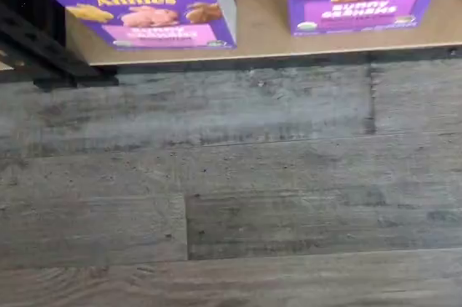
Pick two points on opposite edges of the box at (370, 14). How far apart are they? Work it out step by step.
Real size ≈ 13.7 cm
Endpoints: (290, 14), (423, 14)
Size in pixels = 423 − 290 = 133 px
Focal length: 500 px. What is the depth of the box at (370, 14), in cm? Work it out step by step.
Depth = focal length × real size / size in pixels = 500 × 13.7 / 133 = 51.5 cm
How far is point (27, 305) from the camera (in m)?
0.639
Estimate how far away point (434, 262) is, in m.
0.601
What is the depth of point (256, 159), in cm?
62.7
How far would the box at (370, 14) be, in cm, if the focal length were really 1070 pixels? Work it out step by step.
Depth = focal length × real size / size in pixels = 1070 × 13.7 / 133 = 110.2 cm
